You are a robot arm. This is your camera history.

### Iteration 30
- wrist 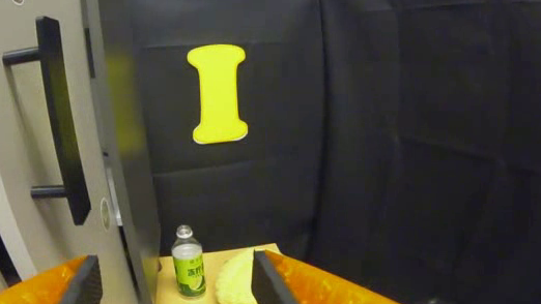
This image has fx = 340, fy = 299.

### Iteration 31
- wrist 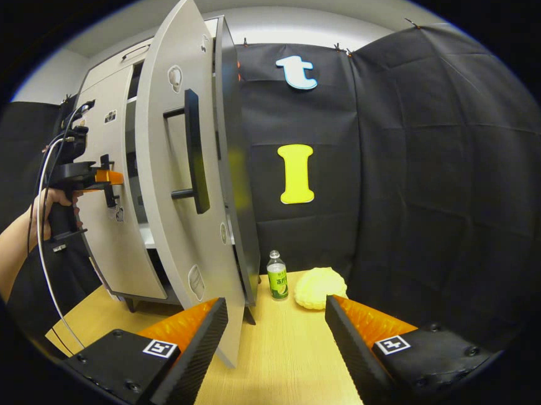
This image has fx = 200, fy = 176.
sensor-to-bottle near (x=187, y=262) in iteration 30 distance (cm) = 42.2
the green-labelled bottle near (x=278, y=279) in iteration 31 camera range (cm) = 40.7
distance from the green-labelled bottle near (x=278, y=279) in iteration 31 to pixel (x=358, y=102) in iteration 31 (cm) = 71.3
